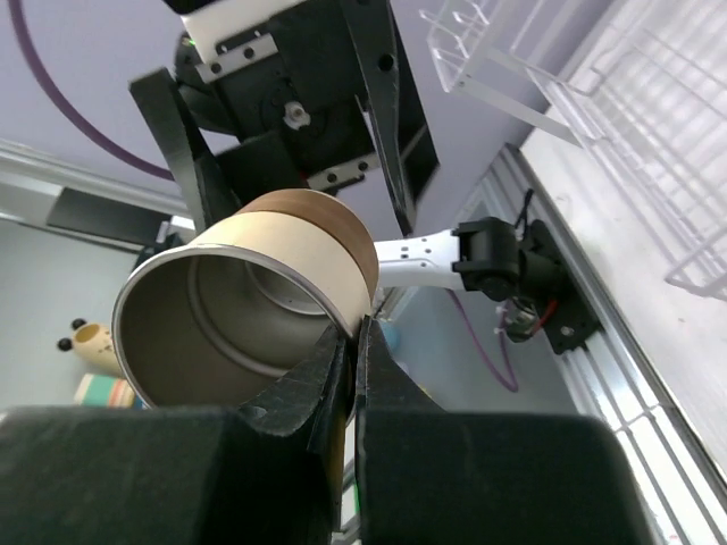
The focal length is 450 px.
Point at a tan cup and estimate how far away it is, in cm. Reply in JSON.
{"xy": [220, 312], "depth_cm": 17.6}
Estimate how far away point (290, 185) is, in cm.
25.8
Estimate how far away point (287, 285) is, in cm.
18.8
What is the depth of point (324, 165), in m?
0.266
